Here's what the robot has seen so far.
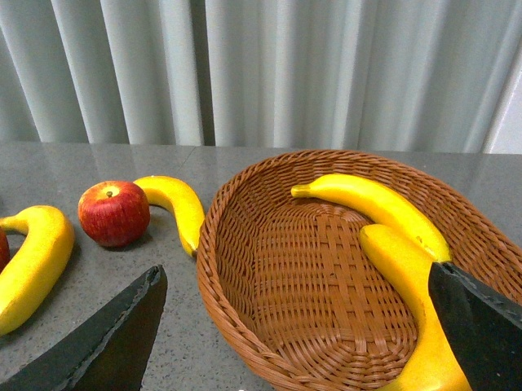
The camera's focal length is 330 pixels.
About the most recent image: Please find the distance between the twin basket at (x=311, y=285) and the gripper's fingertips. 0.205 metres
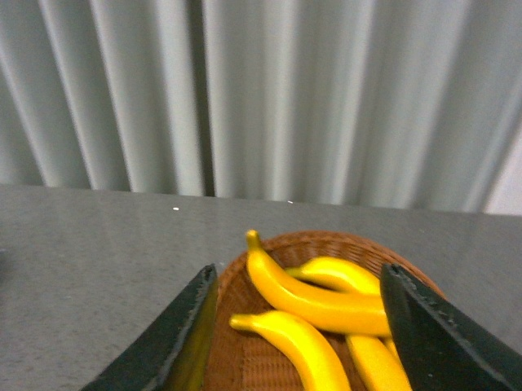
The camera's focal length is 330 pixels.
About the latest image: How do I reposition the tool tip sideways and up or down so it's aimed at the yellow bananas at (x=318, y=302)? 0.052 metres right; 0.198 metres down
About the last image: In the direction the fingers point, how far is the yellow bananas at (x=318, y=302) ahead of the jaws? 0.168 metres
